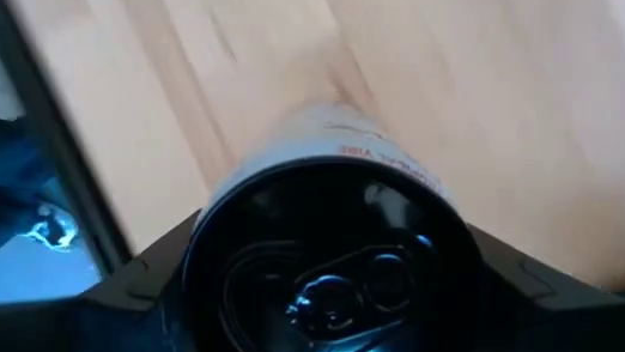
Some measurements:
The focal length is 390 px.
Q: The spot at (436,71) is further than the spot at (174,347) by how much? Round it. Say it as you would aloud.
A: Six inches.
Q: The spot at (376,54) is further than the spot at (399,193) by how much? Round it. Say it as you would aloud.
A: Seven inches.
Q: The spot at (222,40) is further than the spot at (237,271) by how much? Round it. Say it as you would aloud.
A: Seven inches.
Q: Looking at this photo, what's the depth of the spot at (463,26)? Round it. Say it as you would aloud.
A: Nine inches.
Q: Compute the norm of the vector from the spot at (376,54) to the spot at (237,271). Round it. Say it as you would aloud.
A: Eight inches.
